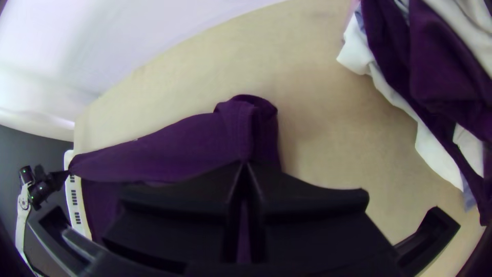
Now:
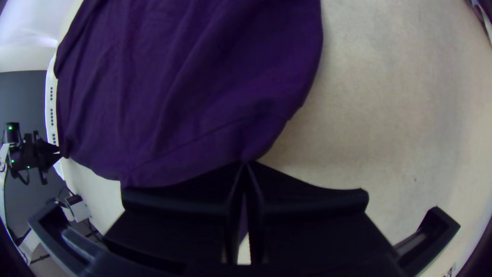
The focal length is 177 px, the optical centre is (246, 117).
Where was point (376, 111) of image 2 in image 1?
out of view
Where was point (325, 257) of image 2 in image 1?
on the gripper
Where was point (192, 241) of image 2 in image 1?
on the gripper
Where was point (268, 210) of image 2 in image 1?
on the gripper
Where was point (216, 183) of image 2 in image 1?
on the gripper
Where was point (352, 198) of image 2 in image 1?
on the gripper
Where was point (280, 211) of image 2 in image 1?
on the gripper
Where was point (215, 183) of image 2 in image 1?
on the gripper
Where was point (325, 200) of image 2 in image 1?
on the gripper
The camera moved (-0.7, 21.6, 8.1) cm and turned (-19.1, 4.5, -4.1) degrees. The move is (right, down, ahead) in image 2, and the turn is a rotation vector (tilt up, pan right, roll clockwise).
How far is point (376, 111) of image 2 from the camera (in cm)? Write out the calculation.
Match in image 1: out of view, so can't triangulate
Depth by eye ~ 9.1 cm
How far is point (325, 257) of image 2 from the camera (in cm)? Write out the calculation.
Match in image 1: it moves with the camera, so can't triangulate
Depth by eye ~ 2.6 cm
